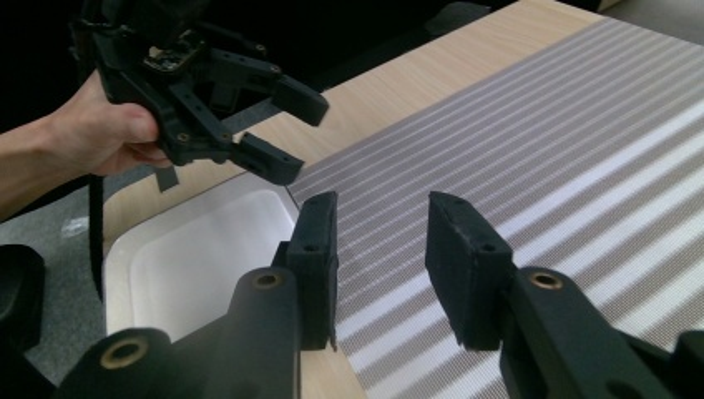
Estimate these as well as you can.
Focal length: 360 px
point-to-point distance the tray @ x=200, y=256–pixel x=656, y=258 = 33.0 centimetres
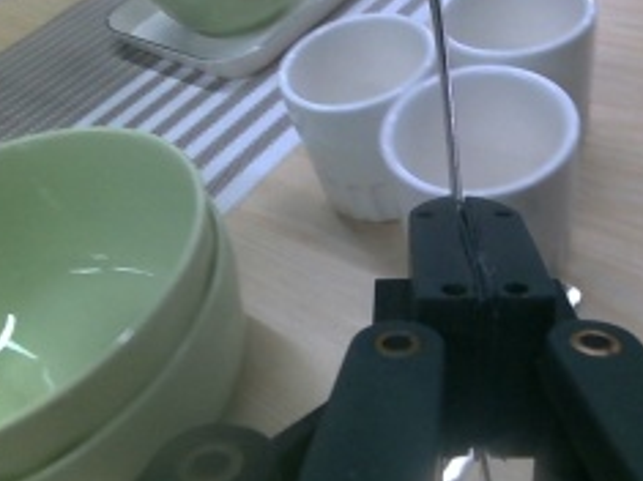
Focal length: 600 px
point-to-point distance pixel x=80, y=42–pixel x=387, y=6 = 23.2 centimetres
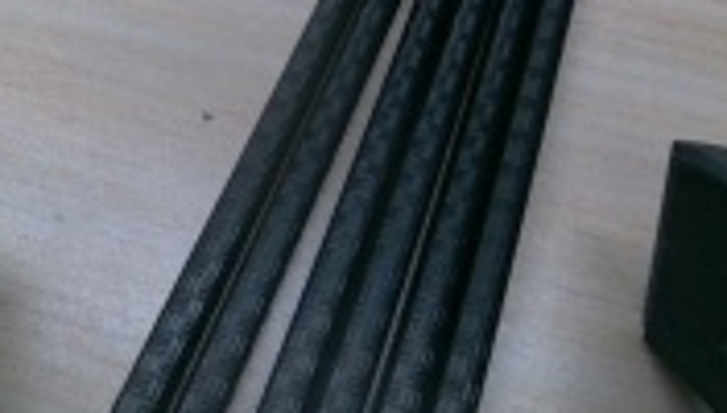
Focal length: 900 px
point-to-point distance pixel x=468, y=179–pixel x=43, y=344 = 5.4 centimetres
